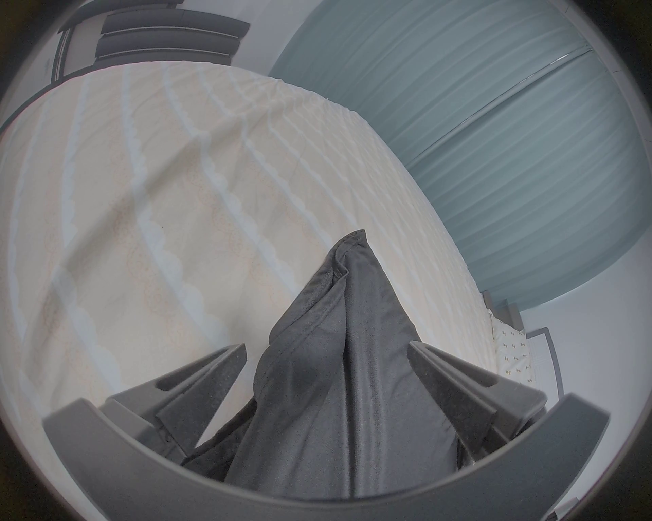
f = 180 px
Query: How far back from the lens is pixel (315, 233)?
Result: 0.209 m
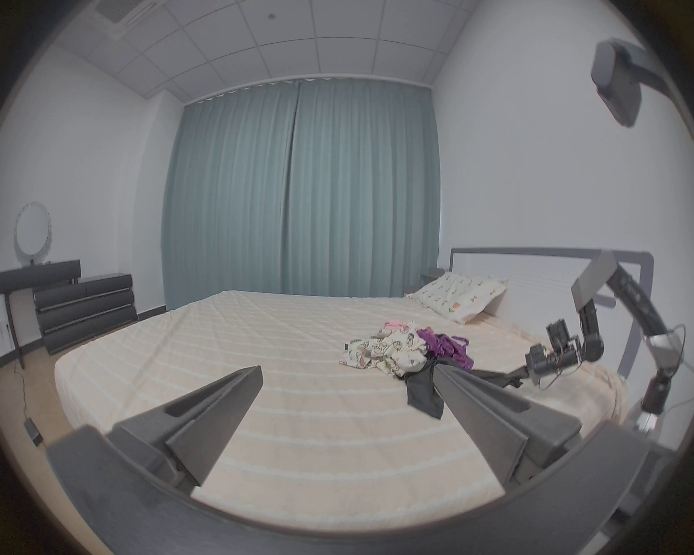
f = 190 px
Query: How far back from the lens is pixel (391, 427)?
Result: 0.339 m
